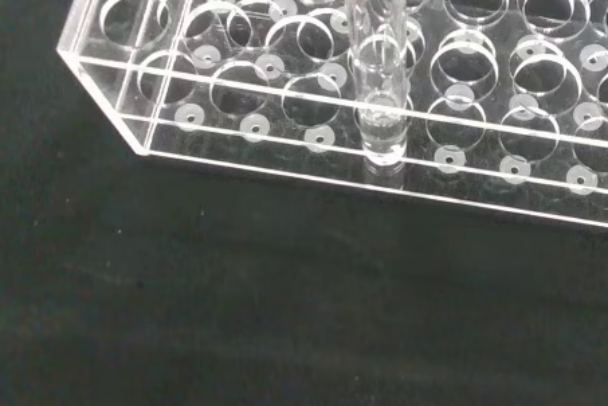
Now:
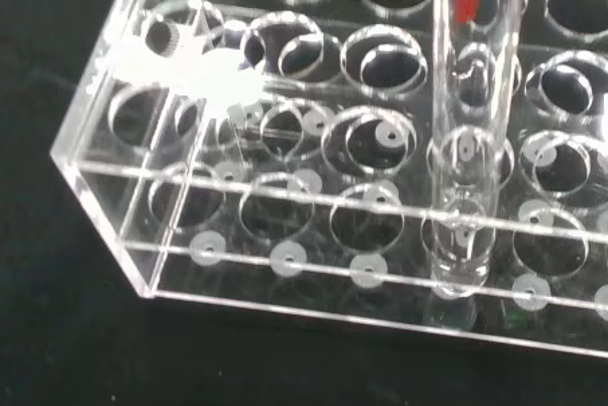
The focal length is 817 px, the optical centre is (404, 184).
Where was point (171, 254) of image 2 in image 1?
[159, 124]
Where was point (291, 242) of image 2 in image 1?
[257, 115]
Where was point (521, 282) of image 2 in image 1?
[441, 152]
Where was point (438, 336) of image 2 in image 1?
[375, 192]
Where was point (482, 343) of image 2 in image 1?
[410, 198]
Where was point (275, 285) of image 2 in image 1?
[246, 149]
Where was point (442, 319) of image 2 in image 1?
[377, 179]
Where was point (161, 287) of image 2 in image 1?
[153, 147]
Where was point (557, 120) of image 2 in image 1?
[463, 25]
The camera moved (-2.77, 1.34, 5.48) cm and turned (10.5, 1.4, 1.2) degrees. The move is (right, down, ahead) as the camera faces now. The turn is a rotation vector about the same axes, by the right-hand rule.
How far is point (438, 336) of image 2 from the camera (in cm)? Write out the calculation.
In image 1: (375, 192)
Lens distortion: small
With the camera's turn undone = (375, 192) rotated by (-10.5, -1.4, -1.2) degrees = (356, 345)
Disparity in x = 356 - 438 = -82 px
Pixels from centre = 356 - 404 = -48 px
Depth = (focal length * move right - pixels from centre * move ahead) / disparity = (817 * (-2.77) - (-48) * 5.48) / (-82) = (-2263.09 - (-263.04)) / (-82) = -2000.05 / (-82) = 24.4 cm
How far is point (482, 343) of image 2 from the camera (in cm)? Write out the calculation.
In image 1: (410, 198)
Lens distortion: small
With the camera's turn undone = (410, 198) rotated by (-10.5, -1.4, -1.2) degrees = (392, 350)
Disparity in x = 392 - 482 = -90 px
Pixels from centre = 392 - 404 = -12 px
Depth = (focal length * move right - pixels from centre * move ahead) / disparity = (817 * (-2.77) - (-12) * 5.48) / (-90) = (-2263.09 - (-65.76)) / (-90) = -2197.33 / (-90) = 24.4 cm
